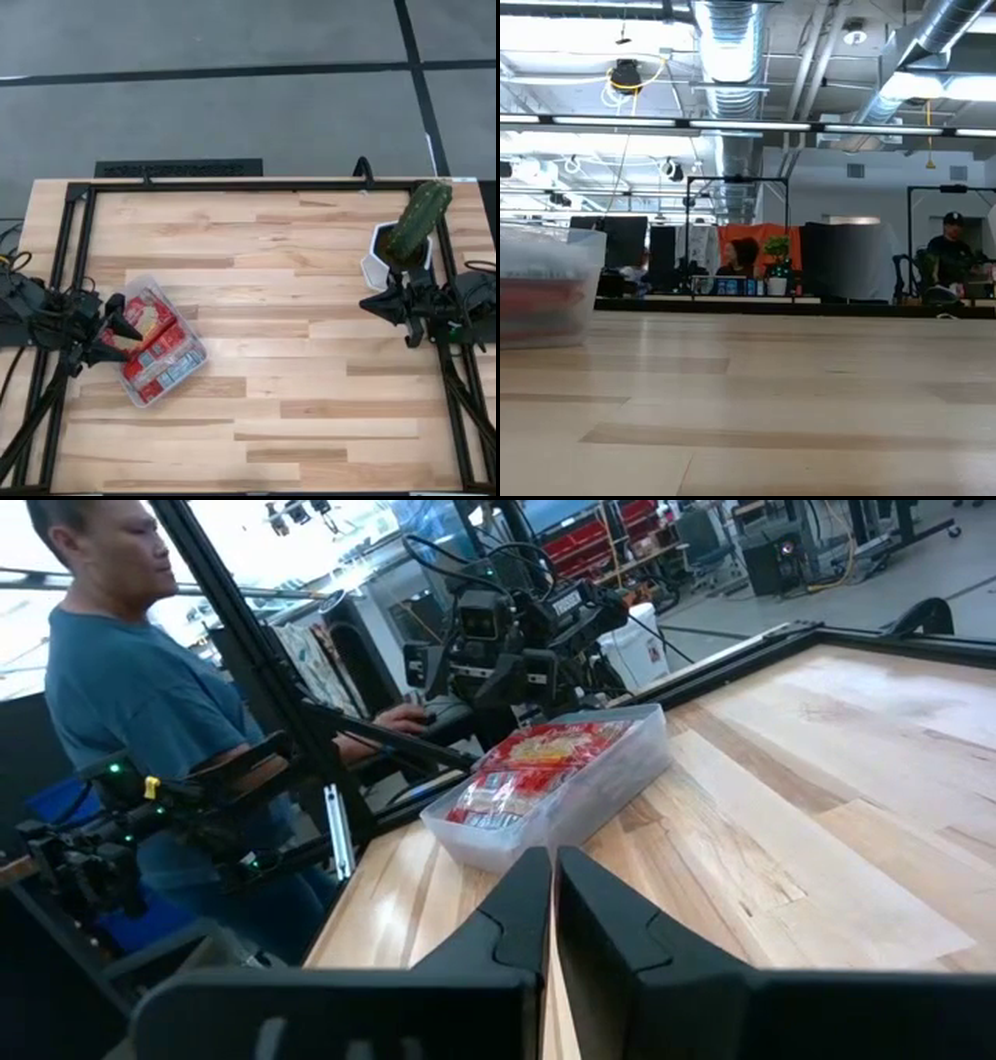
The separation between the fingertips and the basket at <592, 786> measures 16 inches.
